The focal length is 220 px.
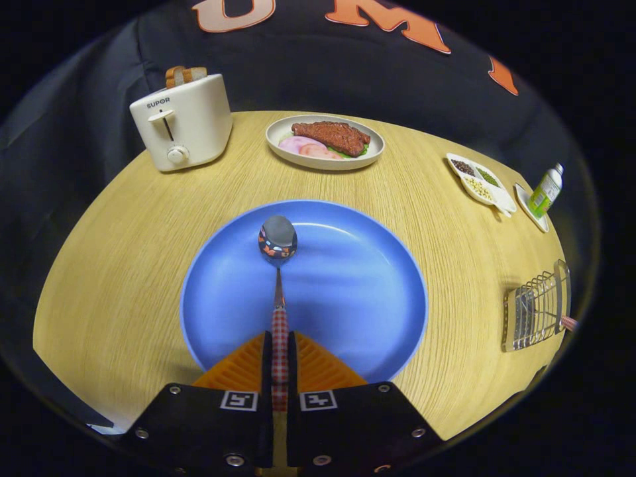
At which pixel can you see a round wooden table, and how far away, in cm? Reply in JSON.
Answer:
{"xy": [130, 265], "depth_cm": 18.7}

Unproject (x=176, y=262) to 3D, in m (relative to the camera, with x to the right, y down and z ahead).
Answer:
(-0.153, 0.029, 0.199)

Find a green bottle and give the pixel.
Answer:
(546, 191)

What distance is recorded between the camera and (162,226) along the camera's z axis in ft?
0.746

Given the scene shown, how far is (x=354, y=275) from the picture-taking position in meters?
0.201

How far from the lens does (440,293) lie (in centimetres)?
20.7

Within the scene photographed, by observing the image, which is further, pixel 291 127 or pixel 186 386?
pixel 291 127

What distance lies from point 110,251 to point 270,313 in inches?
9.71

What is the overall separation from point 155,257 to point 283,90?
0.640 meters

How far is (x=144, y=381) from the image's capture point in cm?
11.1

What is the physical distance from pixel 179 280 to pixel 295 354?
0.514ft

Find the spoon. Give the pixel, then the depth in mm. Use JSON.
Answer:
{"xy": [279, 278], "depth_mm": 182}

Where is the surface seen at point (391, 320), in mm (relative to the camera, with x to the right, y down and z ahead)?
(69, 82, 173)

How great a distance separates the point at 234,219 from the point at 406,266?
0.562 feet

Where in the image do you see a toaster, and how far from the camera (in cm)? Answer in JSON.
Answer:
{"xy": [183, 122], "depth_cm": 22.0}

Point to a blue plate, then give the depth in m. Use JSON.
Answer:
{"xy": [355, 298], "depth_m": 0.188}

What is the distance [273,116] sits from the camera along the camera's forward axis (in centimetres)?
46.3

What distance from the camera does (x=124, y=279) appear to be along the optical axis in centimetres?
17.5

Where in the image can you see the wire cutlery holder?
(537, 308)

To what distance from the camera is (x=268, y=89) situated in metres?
0.511

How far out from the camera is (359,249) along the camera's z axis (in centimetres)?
21.9

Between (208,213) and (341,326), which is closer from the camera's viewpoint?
(341,326)

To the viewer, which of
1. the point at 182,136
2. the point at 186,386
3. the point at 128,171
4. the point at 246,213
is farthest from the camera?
the point at 128,171
